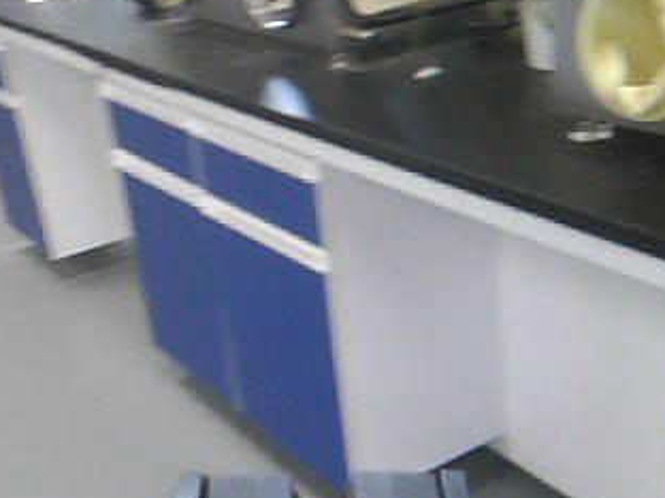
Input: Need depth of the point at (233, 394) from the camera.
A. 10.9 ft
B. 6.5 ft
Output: B. 6.5 ft
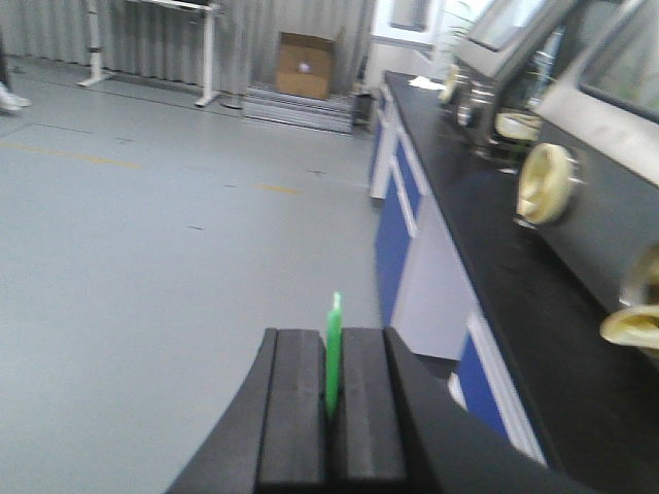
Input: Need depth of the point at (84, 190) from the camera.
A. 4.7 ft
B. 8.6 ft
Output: B. 8.6 ft
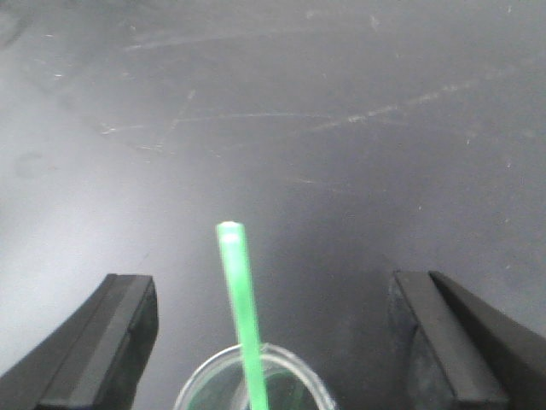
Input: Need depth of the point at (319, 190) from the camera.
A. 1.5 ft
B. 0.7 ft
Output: B. 0.7 ft
